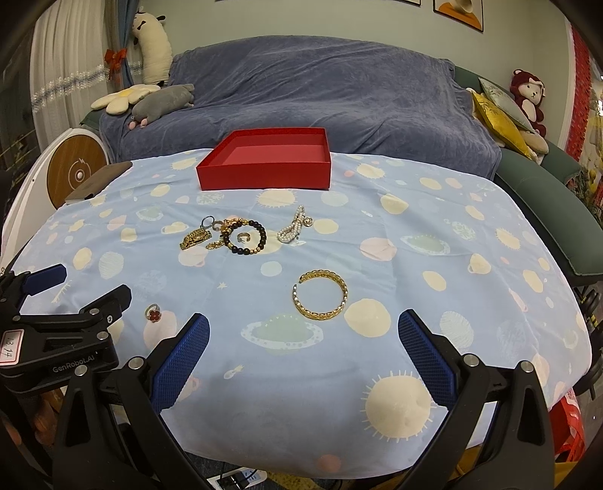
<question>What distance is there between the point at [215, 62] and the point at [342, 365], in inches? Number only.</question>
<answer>72.0</answer>
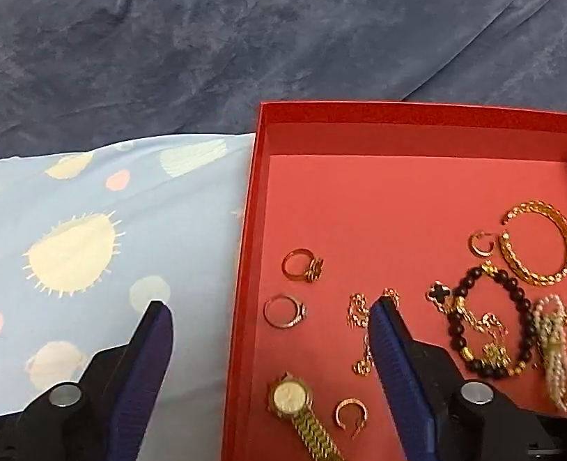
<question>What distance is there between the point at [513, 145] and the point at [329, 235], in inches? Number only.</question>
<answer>5.9</answer>
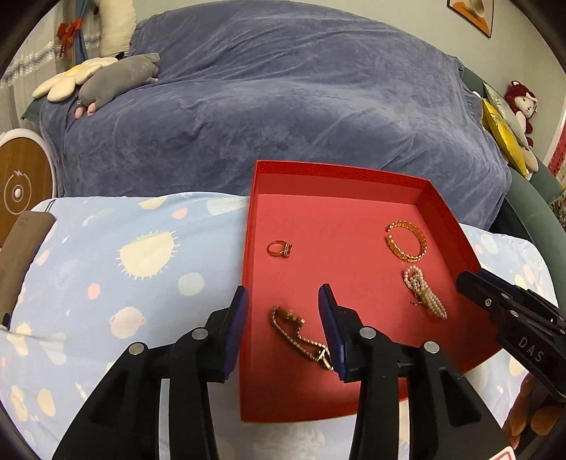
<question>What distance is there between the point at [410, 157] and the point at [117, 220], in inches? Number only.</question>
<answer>31.0</answer>
